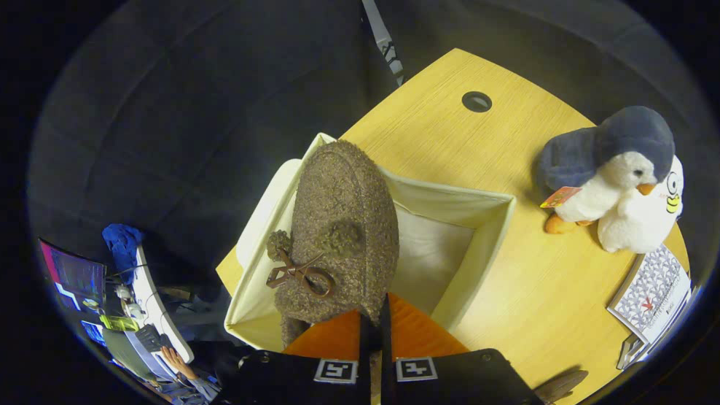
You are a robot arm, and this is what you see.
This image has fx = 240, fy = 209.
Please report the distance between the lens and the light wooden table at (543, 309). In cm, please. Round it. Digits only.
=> 24
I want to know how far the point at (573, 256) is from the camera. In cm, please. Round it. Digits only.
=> 24
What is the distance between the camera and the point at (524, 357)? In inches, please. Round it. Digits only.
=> 9
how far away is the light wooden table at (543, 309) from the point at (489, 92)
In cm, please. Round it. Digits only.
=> 45
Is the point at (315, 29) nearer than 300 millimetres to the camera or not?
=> nope
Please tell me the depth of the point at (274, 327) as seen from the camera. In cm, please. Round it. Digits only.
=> 26
